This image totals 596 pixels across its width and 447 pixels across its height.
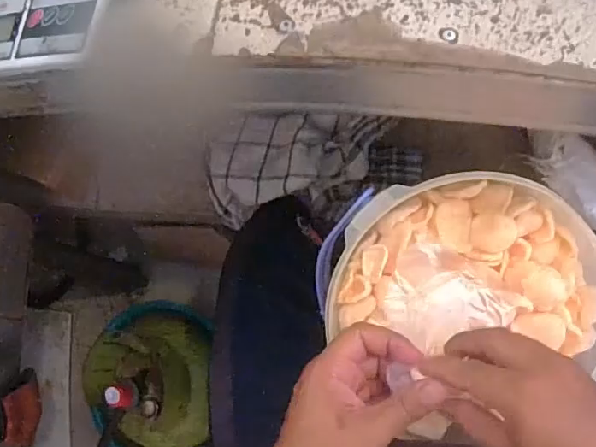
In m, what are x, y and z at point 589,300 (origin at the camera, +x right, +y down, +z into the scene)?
(0.248, 0.066, 0.402)

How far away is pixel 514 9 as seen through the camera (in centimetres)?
30.2

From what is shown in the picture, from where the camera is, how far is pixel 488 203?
44.4 centimetres

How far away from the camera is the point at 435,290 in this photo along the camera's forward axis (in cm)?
41.2

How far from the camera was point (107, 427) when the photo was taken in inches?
34.07

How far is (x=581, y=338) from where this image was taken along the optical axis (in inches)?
15.75

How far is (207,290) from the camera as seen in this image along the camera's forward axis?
0.763 m

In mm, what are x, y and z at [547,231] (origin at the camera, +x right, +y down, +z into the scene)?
(216, 6, 425)

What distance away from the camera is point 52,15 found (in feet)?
1.114

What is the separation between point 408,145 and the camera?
2.334 feet

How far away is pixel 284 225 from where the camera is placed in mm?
664

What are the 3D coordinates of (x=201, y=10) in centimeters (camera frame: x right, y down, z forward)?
(-7.0, -14.3, 33.6)
